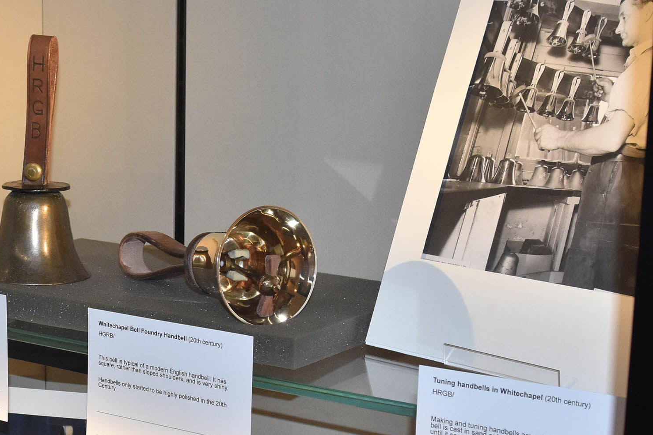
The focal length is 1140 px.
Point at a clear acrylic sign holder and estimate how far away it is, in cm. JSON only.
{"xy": [499, 366], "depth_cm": 82.5}
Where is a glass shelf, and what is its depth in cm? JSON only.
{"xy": [307, 381], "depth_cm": 85.5}
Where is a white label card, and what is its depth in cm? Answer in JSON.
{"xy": [513, 429], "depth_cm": 77.6}
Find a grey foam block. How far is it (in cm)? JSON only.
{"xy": [179, 303], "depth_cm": 93.8}
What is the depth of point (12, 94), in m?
1.22
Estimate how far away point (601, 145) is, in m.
0.83
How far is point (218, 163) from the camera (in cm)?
120.4
